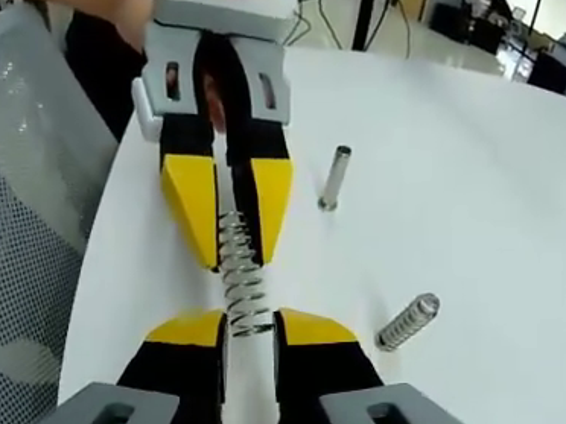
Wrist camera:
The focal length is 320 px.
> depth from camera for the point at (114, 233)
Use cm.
Depth: 21.6cm.
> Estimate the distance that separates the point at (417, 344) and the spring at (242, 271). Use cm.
roughly 14.1cm
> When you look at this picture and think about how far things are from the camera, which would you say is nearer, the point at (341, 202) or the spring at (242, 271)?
The spring at (242, 271).
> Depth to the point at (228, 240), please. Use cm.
The camera is 13.2cm from the point at (228, 240).
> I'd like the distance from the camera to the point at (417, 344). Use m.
Depth: 0.192m.
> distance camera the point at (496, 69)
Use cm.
Close to 325.4cm.
